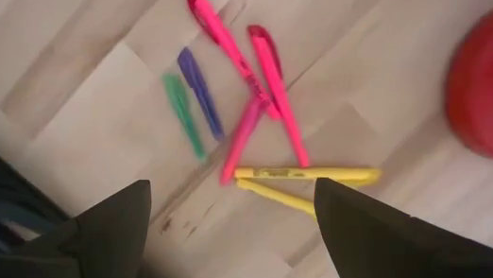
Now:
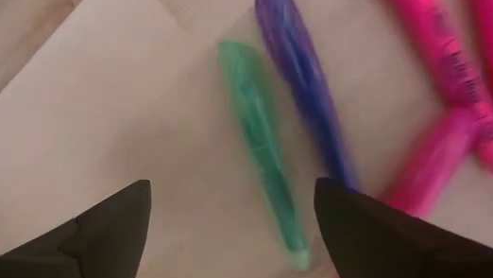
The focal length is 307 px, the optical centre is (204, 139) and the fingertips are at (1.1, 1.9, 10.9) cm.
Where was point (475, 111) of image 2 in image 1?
[259, 96]
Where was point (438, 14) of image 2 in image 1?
[242, 61]
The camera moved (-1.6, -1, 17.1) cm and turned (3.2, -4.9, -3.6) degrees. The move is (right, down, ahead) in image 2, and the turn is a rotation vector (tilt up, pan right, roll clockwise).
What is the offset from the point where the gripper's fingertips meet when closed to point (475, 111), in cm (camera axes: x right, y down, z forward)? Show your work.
Same point in image 1: (259, 96)
Lens distortion: small
With the camera's turn undone = (259, 96) rotated by (-3.2, 4.9, 3.6) degrees = (288, 117)
Disparity in x = 288 - 475 = -187 px
Pixels from centre = 288 - 204 = 84 px
Depth = (focal length * move right - pixels from centre * move ahead) / disparity = (307 * (-1.6) - 84 * 17.1) / (-187) = (-491.2 - 1436.4) / (-187) = -1927.6 / (-187) = 10.3 cm
Right of the camera = (x - centre x) * depth / focal length = (475 - 204) * 10.3 / 307 = 9.1 cm
Down from the camera = (y - centre y) * depth / focal length = (111 - 139) * 10.3 / 307 = -0.9 cm
From the fingertips = (right, down, depth) - fingertips = (9.1, -0.9, 10.3) - (1.1, 1.9, 10.9) = (8.0, -2.8, -0.6) cm
If I closed now, would that point be between the fingertips? no
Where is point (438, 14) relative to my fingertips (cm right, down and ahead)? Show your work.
Same point in image 1: (242, 61)
Lens distortion: small
With the camera's turn undone = (242, 61) rotated by (-3.2, 4.9, 3.6) degrees = (273, 81)
Disparity in x = 273 - 438 = -165 px
Pixels from centre = 273 - 204 = 69 px
Depth = (focal length * move right - pixels from centre * move ahead) / disparity = (307 * (-1.6) - 69 * 17.1) / (-165) = (-491.2 - 1179.9) / (-165) = -1671.1 / (-165) = 10.1 cm
Right of the camera = (x - centre x) * depth / focal length = (438 - 204) * 10.1 / 307 = 7.7 cm
Down from the camera = (y - centre y) * depth / focal length = (14 - 139) * 10.1 / 307 = -4.1 cm
From the fingertips = (right, down, depth) - fingertips = (7.7, -4.1, 10.1) - (1.1, 1.9, 10.9) = (6.6, -6.0, -0.8) cm
If I closed now, would that point be between the fingertips? no
